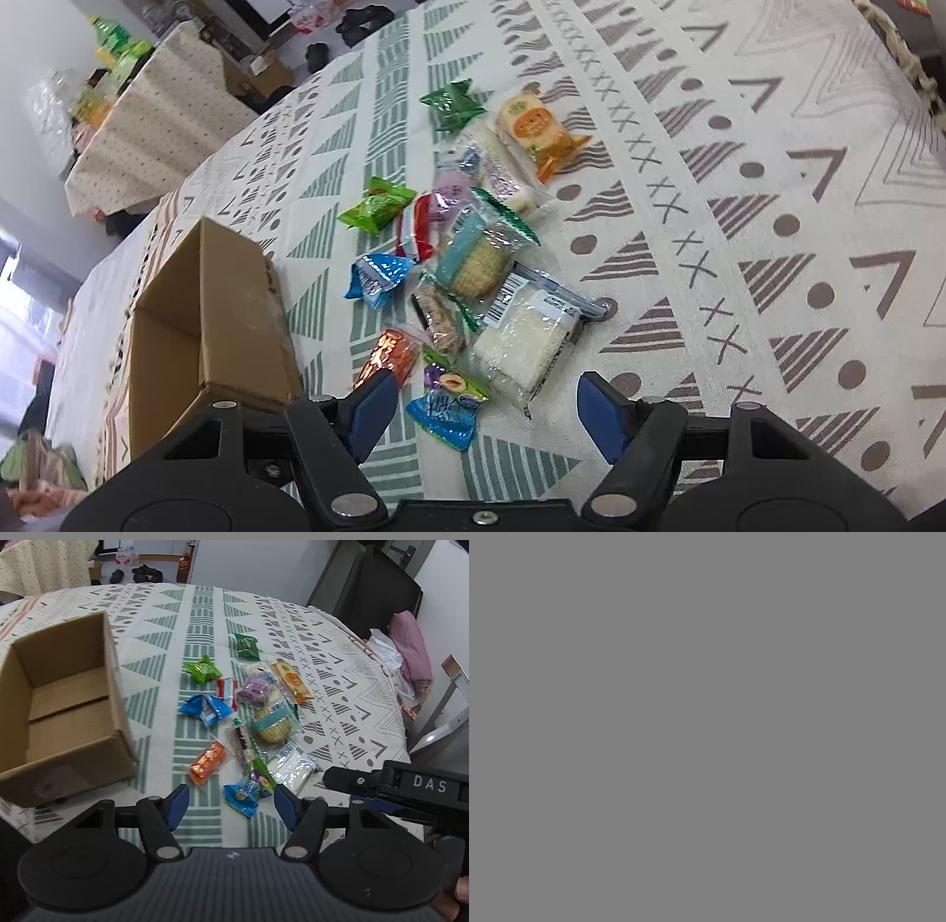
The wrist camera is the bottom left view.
depth of the small blue packet at (x=241, y=797) - 22.0 centimeters
nearer item, the empty open cardboard box at (x=67, y=714) vs point (x=108, y=655) - point (x=108, y=655)
point (x=184, y=577) observed depth - 142.5 centimeters
closest between point (x=253, y=704) and point (x=108, y=855) - point (x=108, y=855)
camera-to-orange packet at (x=206, y=761) distance - 22.4 centimeters
camera depth of the cloth-covered table at (x=337, y=637) - 49.8 centimeters
distant one of point (x=261, y=789), point (x=304, y=586) - point (x=304, y=586)
